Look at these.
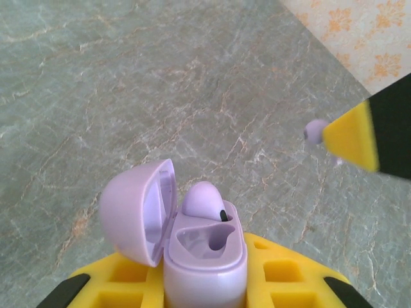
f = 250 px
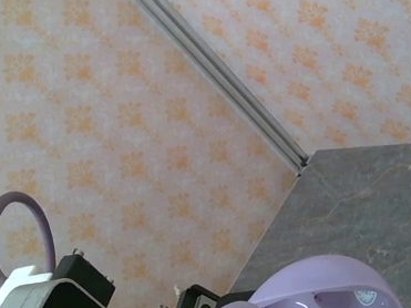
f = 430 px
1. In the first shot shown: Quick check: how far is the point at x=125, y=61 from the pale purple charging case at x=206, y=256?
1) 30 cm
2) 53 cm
1
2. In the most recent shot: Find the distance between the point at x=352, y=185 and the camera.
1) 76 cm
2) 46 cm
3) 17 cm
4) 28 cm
1
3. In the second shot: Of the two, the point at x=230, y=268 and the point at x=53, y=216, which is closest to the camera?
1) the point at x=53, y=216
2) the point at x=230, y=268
1
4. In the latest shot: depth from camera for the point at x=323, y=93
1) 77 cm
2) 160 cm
1
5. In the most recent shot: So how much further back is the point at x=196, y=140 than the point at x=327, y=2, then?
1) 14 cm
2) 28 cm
2
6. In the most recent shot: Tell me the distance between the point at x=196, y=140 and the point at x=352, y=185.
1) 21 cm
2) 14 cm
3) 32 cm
3
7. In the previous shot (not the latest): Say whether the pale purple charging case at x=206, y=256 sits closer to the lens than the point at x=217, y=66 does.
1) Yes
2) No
1
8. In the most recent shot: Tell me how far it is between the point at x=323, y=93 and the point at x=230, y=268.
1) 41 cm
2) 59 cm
1
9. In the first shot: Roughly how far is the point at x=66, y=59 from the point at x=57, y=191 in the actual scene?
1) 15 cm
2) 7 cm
1
